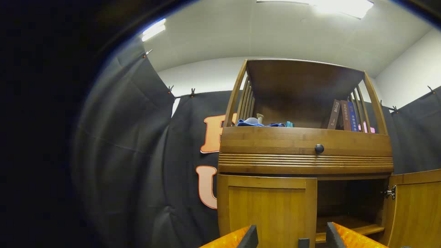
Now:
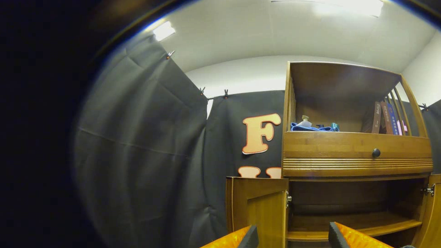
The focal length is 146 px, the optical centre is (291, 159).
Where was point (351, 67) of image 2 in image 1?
[312, 64]
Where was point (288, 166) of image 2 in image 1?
[223, 161]
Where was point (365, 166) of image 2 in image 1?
[306, 163]
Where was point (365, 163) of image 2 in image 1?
[307, 160]
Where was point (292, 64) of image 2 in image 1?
[248, 61]
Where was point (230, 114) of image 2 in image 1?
[194, 113]
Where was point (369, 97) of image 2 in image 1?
[330, 95]
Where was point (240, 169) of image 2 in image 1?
[198, 168]
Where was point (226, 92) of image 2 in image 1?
[192, 91]
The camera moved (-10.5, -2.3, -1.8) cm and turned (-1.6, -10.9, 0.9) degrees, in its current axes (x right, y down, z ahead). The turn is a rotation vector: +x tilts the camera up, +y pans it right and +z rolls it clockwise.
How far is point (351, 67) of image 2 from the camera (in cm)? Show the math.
In image 1: (312, 64)
Lens distortion: too large to triangulate
Depth by eye: about 53.6 cm
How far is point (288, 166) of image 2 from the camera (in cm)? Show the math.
In image 1: (223, 161)
Lens distortion: too large to triangulate
Depth by eye: about 41.9 cm
